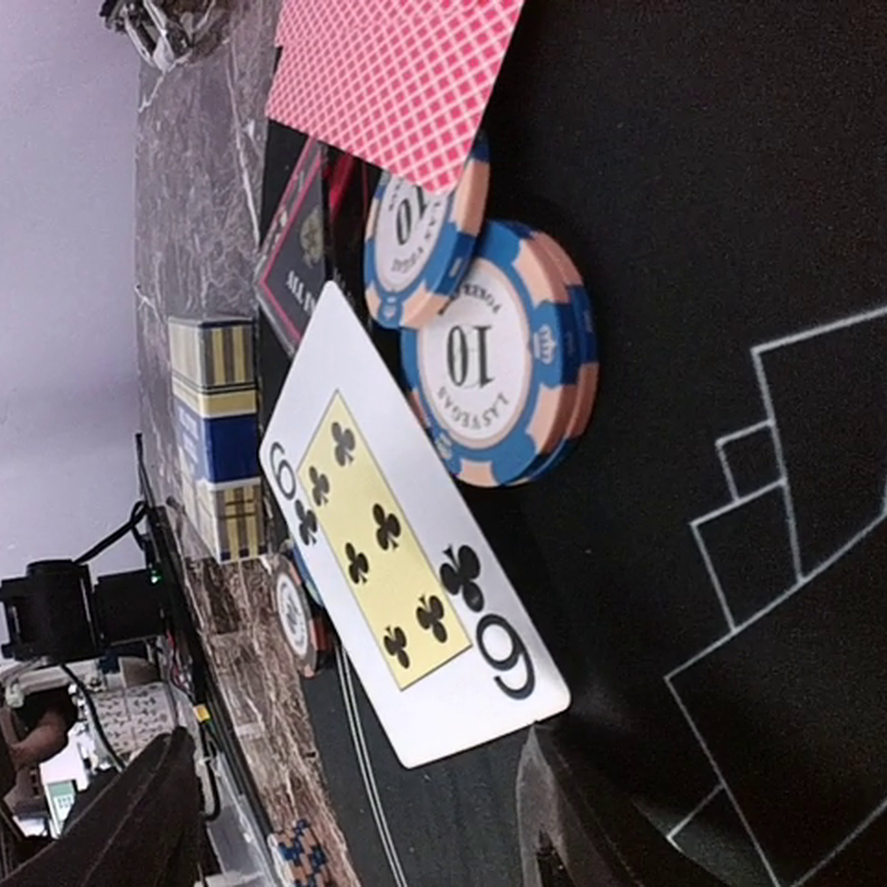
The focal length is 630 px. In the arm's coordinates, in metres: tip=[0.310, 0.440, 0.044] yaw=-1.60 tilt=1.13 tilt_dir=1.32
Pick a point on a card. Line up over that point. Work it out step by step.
Card: pixel (455, 666)
Going straight down, the gripper lands at: (480, 723)
Gap right in the picture ≈ -0.007 m
Gap up in the picture ≈ 0.009 m
Picture right, in the arm's axes = (cos(yaw), sin(yaw)) = (cos(-1.60), sin(-1.60)) = (-0.029, -1.000)
Picture up, in the arm's axes = (-sin(yaw), cos(yaw)) = (1.000, -0.029)
Move = gap right * picture right + gap up * picture up = -0.007 * (-0.029, -1.000) + 0.009 * (1.000, -0.029) = (0.009, 0.007) m
Target = tip + move = (0.310, 0.440) + (0.009, 0.007) = (0.319, 0.447) m
Distance to move = sqrt(0.009^2 + 0.007^2) = 0.011 m
Lined up before the move (within 0.02 m)? 0.011 < 0.02, so yes
